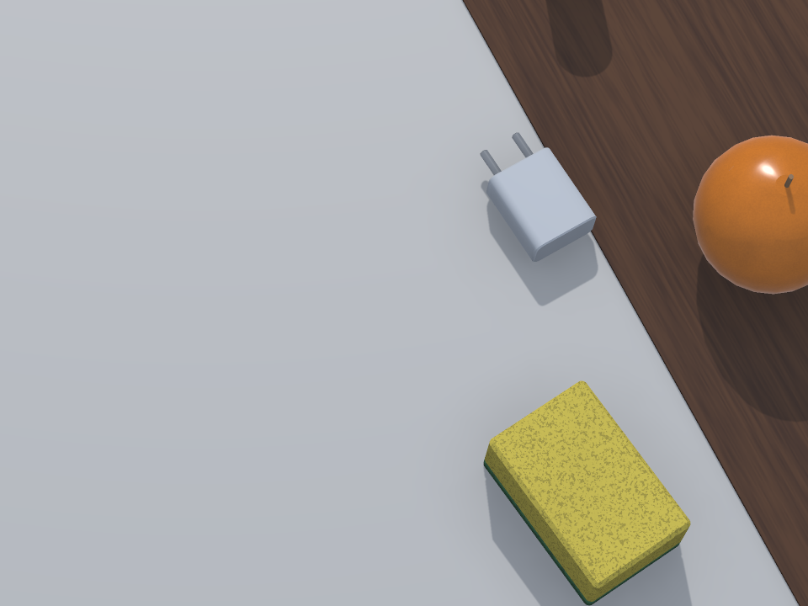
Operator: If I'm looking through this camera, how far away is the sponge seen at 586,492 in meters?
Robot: Approximately 1.23 m.
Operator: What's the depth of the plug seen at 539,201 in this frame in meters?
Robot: Approximately 1.29 m.
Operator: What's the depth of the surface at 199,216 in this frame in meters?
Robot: Approximately 1.30 m.
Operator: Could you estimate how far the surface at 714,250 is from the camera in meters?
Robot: Approximately 1.27 m.
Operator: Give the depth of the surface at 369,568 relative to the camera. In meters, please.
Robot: Approximately 1.24 m.
